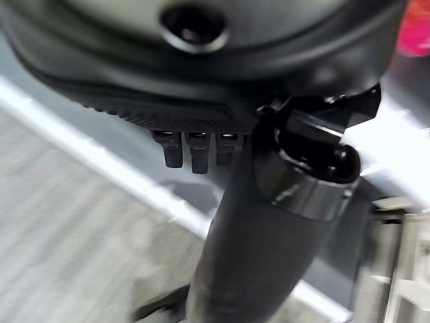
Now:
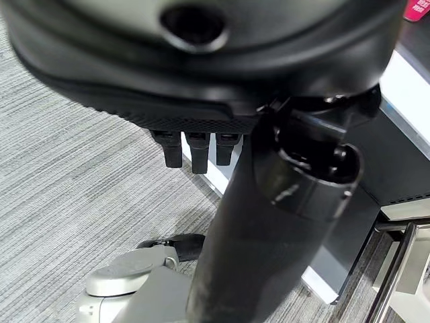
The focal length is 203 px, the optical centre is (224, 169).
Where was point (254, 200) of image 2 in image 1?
on the gripper
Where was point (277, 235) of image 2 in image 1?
on the gripper
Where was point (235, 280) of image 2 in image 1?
on the gripper
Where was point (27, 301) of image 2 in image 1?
out of view
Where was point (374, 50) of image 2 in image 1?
on the gripper
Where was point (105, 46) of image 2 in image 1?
on the gripper
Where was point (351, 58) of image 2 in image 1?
on the gripper
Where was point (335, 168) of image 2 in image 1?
on the gripper
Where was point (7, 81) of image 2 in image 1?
out of view
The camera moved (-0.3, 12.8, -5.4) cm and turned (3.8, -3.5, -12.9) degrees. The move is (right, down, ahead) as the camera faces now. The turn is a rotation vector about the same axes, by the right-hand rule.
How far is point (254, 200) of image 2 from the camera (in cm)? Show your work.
Match in image 1: it moves with the camera, so can't triangulate
Depth ≈ 6.9 cm
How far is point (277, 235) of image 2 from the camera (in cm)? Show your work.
Match in image 1: it moves with the camera, so can't triangulate
Depth ≈ 6.8 cm
